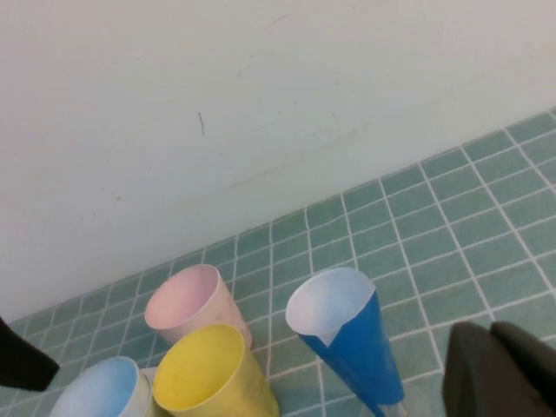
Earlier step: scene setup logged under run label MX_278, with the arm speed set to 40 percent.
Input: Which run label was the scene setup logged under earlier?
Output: MX_278
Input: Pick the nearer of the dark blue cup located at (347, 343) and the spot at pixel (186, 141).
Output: the dark blue cup located at (347, 343)
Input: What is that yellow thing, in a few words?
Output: A yellow cup
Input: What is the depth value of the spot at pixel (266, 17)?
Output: roughly 48.0 cm
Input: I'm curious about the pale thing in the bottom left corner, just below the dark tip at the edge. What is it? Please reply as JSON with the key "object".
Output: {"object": "cup"}
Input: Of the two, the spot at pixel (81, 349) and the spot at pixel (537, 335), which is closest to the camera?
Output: the spot at pixel (537, 335)
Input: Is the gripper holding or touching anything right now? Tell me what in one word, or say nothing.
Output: Nothing
